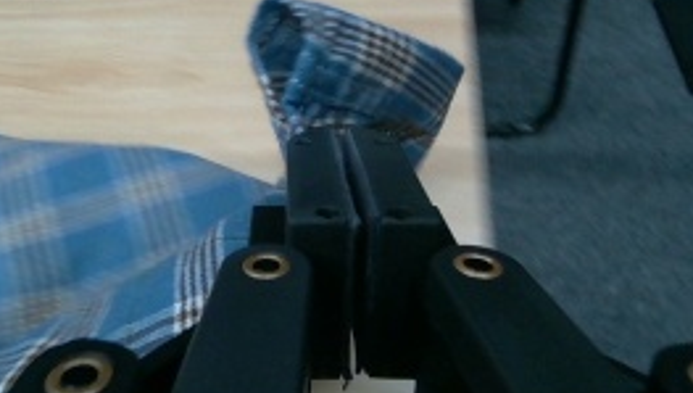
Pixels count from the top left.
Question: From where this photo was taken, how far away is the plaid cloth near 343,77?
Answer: Roughly 159 mm.

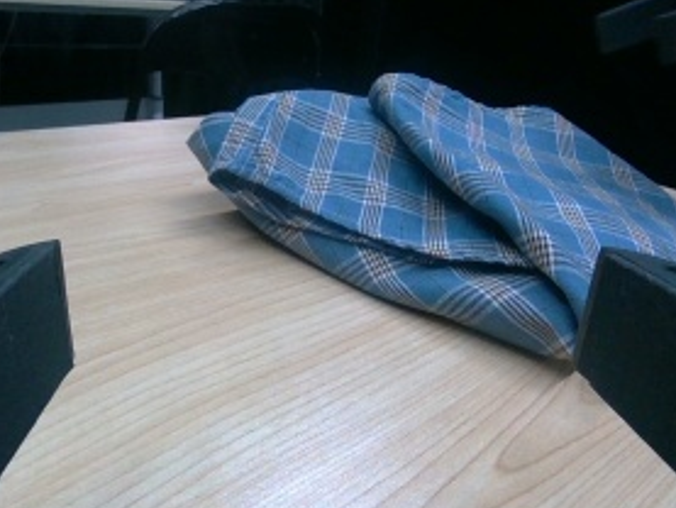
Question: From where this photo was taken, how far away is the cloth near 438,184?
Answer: Roughly 299 mm.

